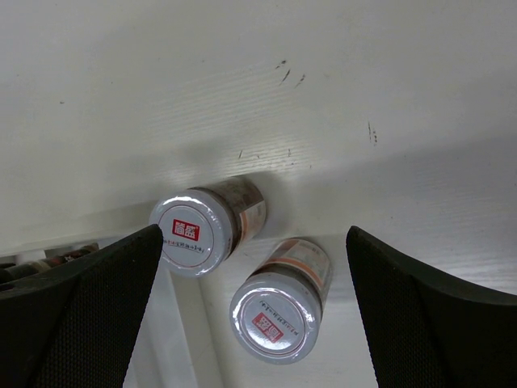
- the stray pale-lidded jar at (205, 221) left or right of hand: Left
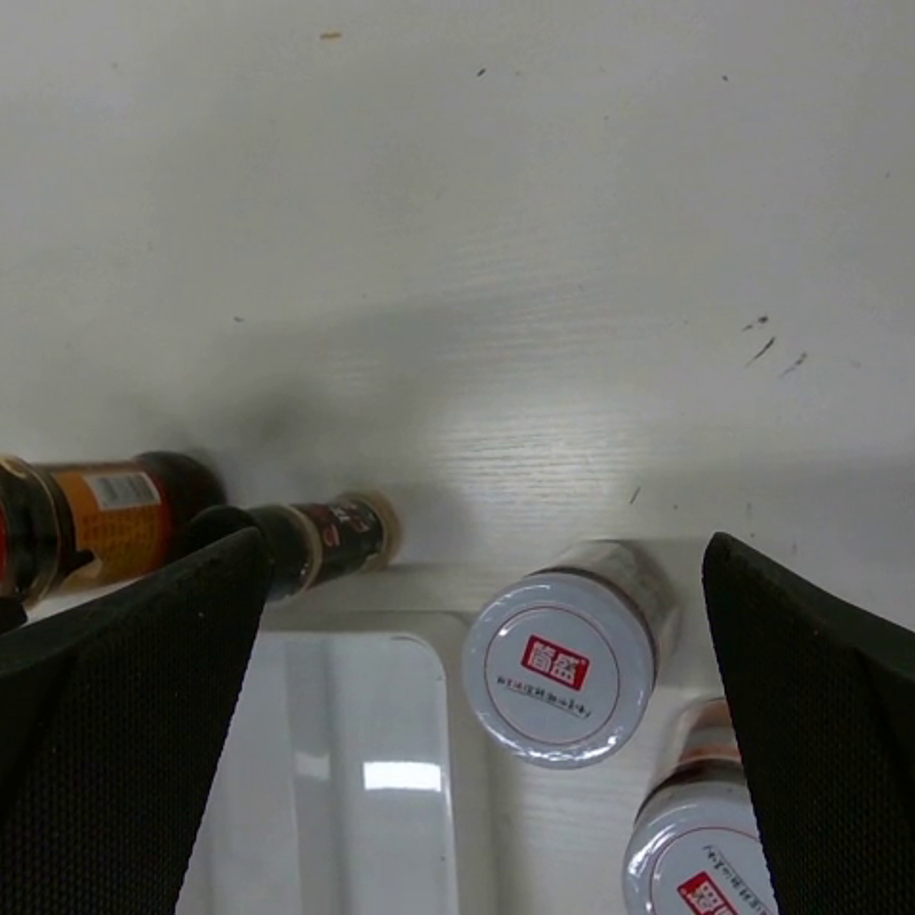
- the stray pale-lidded jar at (565, 652) left or right of hand: Right
